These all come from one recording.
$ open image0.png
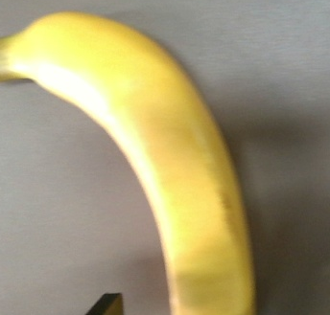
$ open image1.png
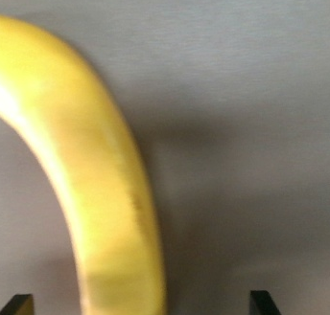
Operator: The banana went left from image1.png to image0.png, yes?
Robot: no
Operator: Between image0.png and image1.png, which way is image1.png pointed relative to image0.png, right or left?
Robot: right
